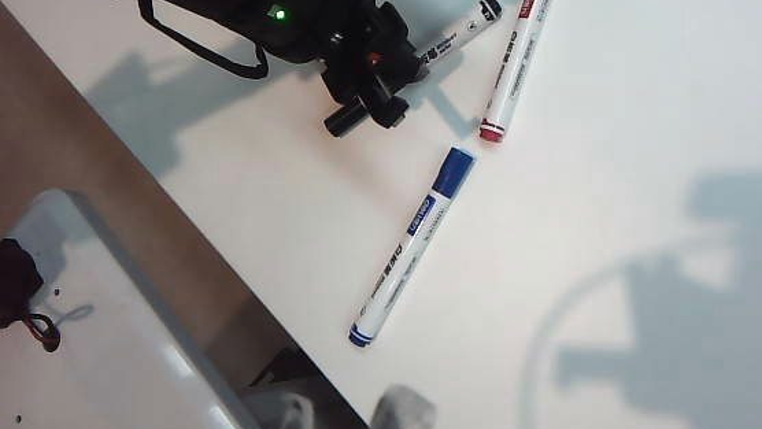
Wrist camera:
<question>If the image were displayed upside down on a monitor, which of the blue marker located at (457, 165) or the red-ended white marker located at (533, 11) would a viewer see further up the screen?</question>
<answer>the blue marker</answer>
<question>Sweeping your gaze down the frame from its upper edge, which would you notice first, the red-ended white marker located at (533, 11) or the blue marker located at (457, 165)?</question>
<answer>the red-ended white marker</answer>
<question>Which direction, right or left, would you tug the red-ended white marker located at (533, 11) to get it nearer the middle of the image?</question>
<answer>left</answer>
